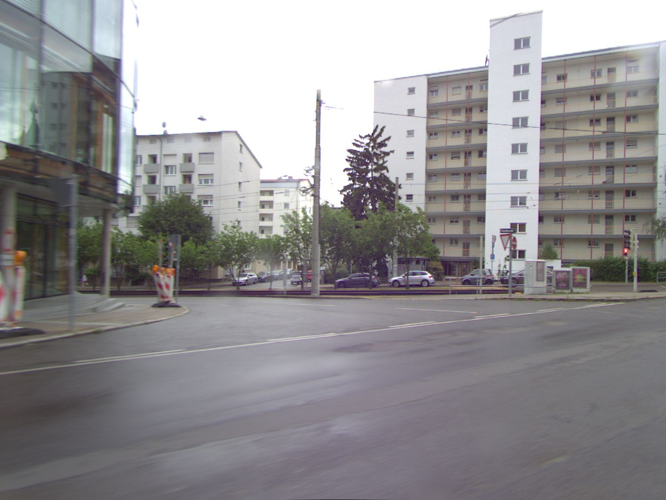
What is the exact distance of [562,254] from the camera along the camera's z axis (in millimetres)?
48867

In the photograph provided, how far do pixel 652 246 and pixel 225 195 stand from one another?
51.8m

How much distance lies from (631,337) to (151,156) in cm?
6170

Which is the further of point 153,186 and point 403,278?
point 153,186

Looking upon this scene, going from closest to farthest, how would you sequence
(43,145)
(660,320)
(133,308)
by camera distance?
(660,320)
(43,145)
(133,308)

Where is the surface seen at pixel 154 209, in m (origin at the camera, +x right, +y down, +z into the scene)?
(-21.12, -4.55, 49.07)

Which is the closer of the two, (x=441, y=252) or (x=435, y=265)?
(x=435, y=265)

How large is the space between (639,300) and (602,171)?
135 feet

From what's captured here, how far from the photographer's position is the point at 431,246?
163 feet

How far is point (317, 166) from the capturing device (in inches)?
957

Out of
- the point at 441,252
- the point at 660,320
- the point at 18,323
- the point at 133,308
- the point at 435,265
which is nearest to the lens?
the point at 18,323

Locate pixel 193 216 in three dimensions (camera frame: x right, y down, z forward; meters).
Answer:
(-16.54, -3.79, 49.03)

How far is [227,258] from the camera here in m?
36.7

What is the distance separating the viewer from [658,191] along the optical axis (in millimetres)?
44115

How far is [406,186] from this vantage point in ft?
179

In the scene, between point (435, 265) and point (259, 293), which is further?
point (435, 265)

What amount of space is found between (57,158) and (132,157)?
526 cm

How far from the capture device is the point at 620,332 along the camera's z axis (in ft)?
25.5

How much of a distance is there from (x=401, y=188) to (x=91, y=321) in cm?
4901

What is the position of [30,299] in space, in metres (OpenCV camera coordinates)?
(-8.59, 1.36, 11.80)

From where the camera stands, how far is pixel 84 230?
3985 cm

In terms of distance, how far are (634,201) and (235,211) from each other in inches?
1987

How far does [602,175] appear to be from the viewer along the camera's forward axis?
4759 centimetres
